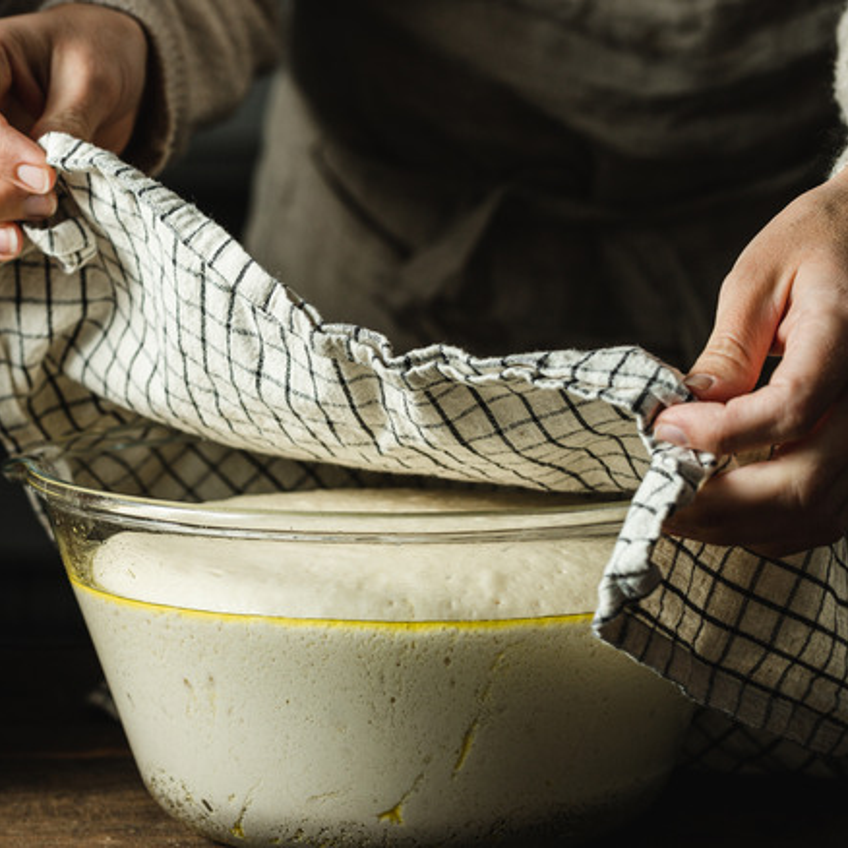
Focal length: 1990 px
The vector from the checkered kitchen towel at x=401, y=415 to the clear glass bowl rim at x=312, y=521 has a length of 1.8 inches.
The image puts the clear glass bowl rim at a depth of 26.5 inches.
